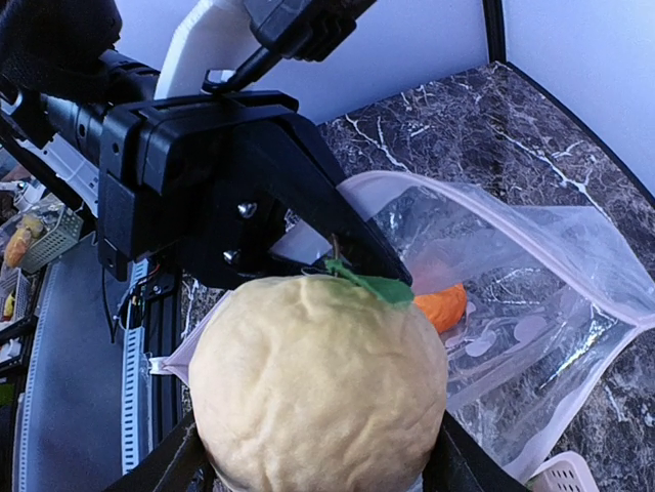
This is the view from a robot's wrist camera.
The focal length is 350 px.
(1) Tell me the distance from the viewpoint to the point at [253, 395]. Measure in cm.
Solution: 6.4 cm
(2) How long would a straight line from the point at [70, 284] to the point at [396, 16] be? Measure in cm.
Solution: 91.1 cm
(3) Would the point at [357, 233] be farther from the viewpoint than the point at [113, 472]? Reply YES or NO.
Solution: NO
